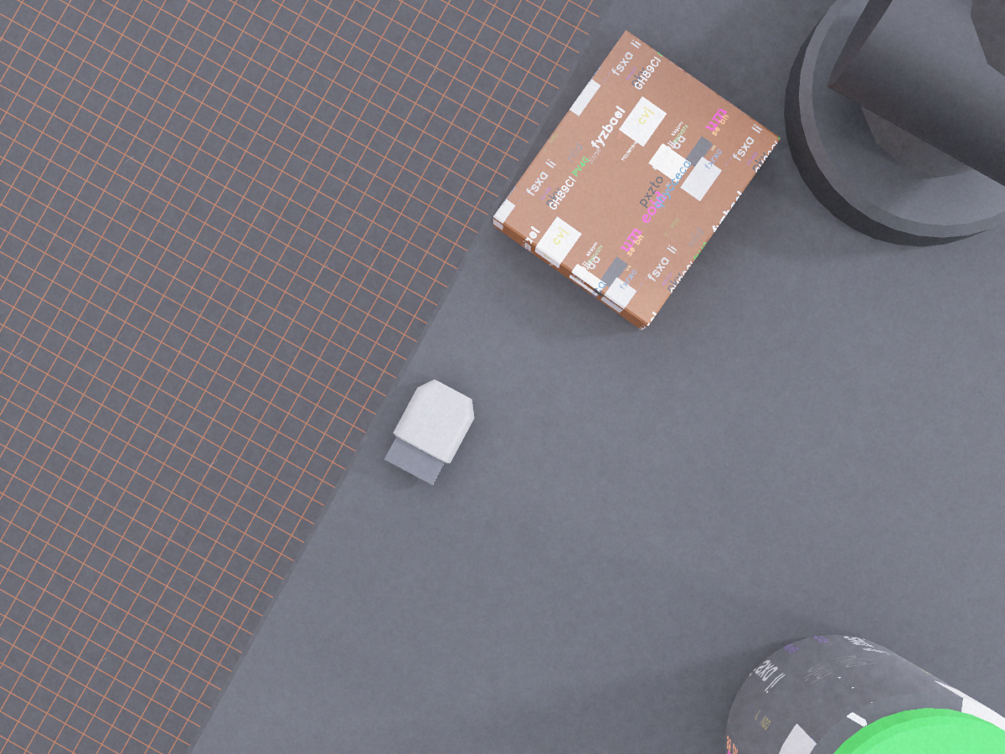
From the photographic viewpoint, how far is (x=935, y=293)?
0.548 meters

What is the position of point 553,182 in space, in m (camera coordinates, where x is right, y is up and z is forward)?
(0.019, 0.074, 0.523)

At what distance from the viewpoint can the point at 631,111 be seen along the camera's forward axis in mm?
524

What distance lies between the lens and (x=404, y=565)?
0.544m

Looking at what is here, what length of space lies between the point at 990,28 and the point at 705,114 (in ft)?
0.453

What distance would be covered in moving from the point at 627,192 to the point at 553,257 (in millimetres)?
38

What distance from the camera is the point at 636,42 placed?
52.5 cm

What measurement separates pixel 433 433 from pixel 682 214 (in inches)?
4.99

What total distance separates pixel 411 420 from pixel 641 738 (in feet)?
0.507

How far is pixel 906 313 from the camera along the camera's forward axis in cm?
54.8

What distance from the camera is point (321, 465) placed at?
1.314 metres

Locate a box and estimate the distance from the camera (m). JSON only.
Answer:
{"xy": [635, 180], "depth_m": 0.523}

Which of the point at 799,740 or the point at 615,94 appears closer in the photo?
the point at 799,740

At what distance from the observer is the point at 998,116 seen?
0.421 meters

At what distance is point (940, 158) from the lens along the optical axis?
19.29 inches

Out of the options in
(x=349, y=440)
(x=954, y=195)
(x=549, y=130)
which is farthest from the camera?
(x=349, y=440)

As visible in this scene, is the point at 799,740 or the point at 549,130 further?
the point at 549,130

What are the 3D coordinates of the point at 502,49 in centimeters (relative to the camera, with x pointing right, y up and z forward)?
(0.0, 31.5, 132.8)
